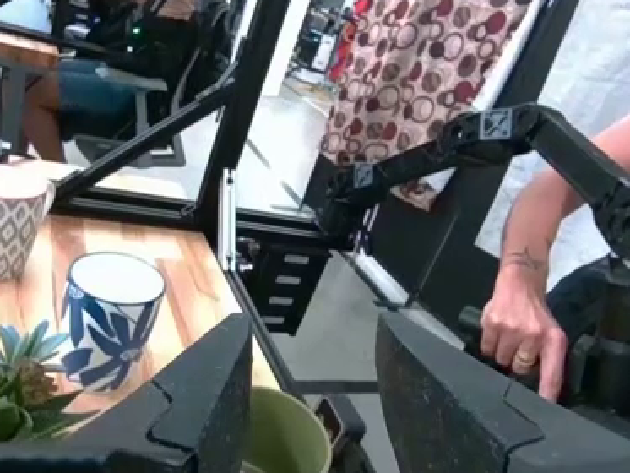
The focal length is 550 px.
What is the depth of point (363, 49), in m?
3.02
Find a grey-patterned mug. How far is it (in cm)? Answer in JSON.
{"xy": [4, 195], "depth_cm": 54.2}
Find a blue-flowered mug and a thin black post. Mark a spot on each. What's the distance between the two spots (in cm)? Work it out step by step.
Blue-flowered mug: at (117, 288), depth ≈ 46.8 cm
Thin black post: at (266, 19), depth ≈ 72.3 cm
Offset in the image plane ≈ 35.7 cm
Depth offset = 72.3 - 46.8 = 25.5 cm
Straight-line distance = sqrt(offset in the image plane^2 + depth offset^2) = sqrt(35.7^2 + 25.5^2) = 43.9 cm
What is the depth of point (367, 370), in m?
2.20
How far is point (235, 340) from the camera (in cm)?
8.9
